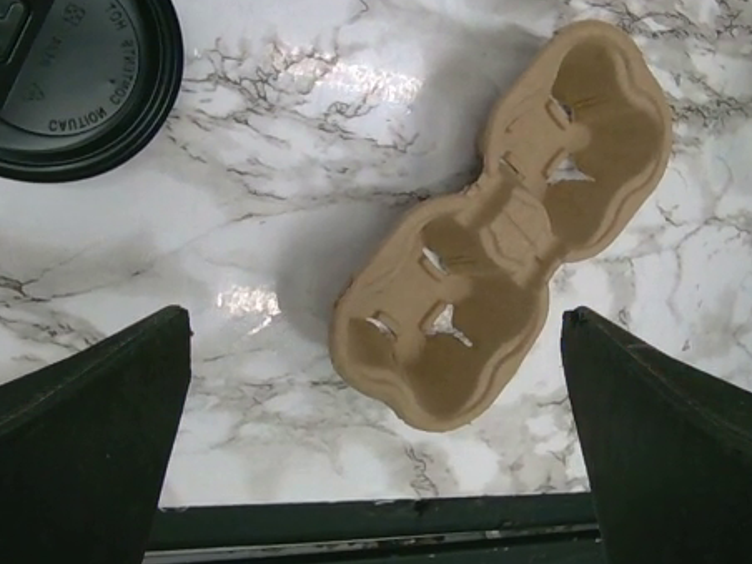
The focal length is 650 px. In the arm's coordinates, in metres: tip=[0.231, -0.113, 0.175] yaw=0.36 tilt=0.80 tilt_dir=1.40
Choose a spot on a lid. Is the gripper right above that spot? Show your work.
Lid: pixel (24, 32)
Going straight down, the gripper lands at: (222, 216)
Error right in the image ~ -0.070 m
Error up in the image ~ 0.073 m
Image right, in the arm's axes = (cos(yaw), sin(yaw)) = (cos(0.36), sin(0.36)) = (0.936, 0.352)
Image up, in the arm's axes = (-sin(yaw), cos(yaw)) = (-0.352, 0.936)
Move = error right * image right + error up * image up = -0.070 * (0.936, 0.352) + 0.073 * (-0.352, 0.936) = (-0.091, 0.044) m
Target = tip + move = (0.231, -0.113) + (-0.091, 0.044) = (0.140, -0.069) m
Length of the move = sqrt((-0.091)**2 + 0.044**2) = 0.101 m
Lined up (within 0.02 m)? 0.101 >= 0.02, so no
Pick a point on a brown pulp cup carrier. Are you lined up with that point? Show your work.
Brown pulp cup carrier: pixel (438, 323)
Going straight down, the gripper lands at: (222, 216)
Error right in the image ~ 0.111 m
Error up in the image ~ -0.068 m
Image right, in the arm's axes = (cos(yaw), sin(yaw)) = (cos(0.36), sin(0.36)) = (0.936, 0.352)
Image up, in the arm's axes = (-sin(yaw), cos(yaw)) = (-0.352, 0.936)
Move = error right * image right + error up * image up = 0.111 * (0.936, 0.352) + (-0.068) * (-0.352, 0.936) = (0.128, -0.025) m
Target = tip + move = (0.231, -0.113) + (0.128, -0.025) = (0.359, -0.138) m
Length of the move = sqrt(0.128**2 + (-0.025)**2) = 0.130 m
Lined up (within 0.02 m)? 0.130 >= 0.02, so no
